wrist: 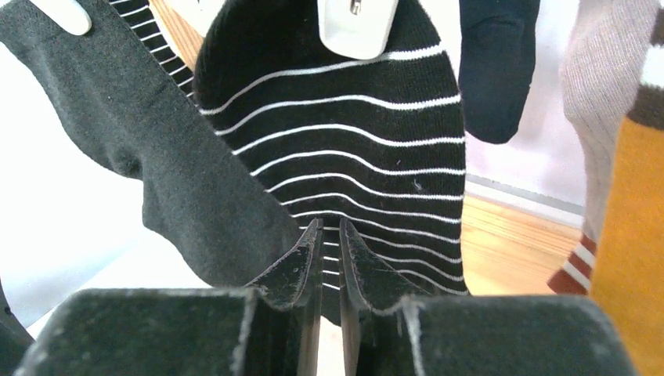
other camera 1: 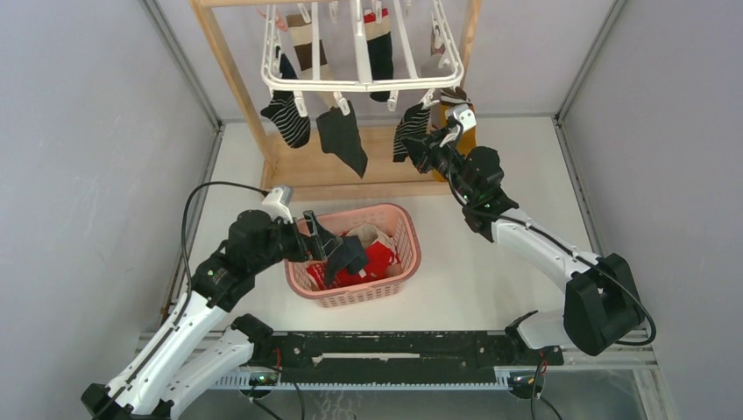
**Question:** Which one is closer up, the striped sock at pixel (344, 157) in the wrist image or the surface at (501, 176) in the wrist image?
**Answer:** the striped sock at pixel (344, 157) in the wrist image

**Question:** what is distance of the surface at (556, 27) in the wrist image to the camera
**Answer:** 15.3in

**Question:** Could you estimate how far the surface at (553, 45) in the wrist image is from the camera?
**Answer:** 15.9in

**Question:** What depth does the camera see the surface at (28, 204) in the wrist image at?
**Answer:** 23.1in

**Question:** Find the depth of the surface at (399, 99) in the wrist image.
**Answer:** 4.2in

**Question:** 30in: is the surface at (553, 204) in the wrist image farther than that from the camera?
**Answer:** no

